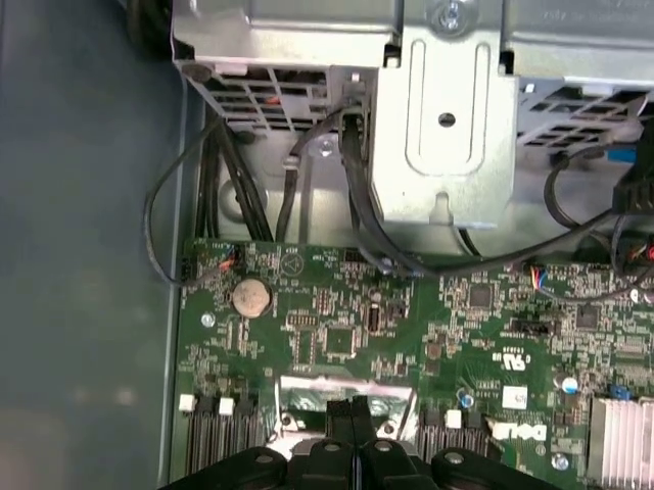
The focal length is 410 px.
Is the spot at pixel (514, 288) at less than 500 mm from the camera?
yep
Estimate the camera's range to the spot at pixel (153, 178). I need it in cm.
18.8 cm
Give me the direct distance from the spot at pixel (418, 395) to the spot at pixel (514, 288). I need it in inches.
3.0 in
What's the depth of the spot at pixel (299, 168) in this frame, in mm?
235 mm
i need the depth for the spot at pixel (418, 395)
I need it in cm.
21.7 cm
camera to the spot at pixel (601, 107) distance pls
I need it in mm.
162 mm
